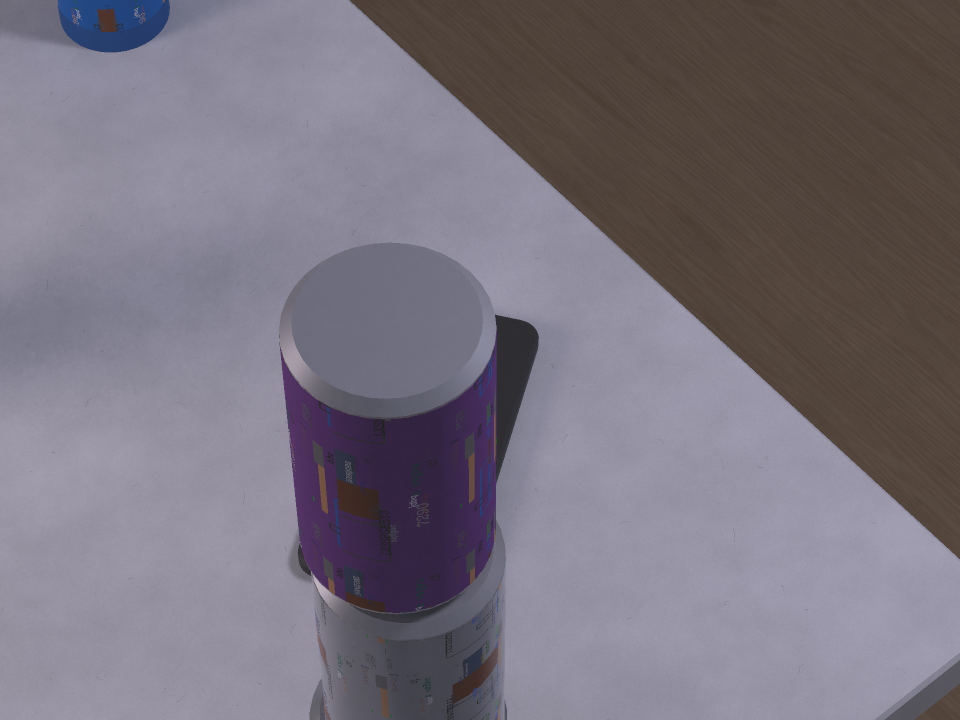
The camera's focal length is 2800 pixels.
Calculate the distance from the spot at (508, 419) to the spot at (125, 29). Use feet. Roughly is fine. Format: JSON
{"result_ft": 1}
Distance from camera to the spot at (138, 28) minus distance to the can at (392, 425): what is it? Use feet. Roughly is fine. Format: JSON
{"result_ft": 2}
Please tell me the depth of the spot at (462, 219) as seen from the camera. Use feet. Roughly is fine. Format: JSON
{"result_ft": 4}
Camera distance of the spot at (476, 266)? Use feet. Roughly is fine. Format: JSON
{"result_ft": 4}
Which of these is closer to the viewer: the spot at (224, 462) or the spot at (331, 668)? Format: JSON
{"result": "spot at (331, 668)"}
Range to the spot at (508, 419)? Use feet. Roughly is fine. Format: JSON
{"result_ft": 4}
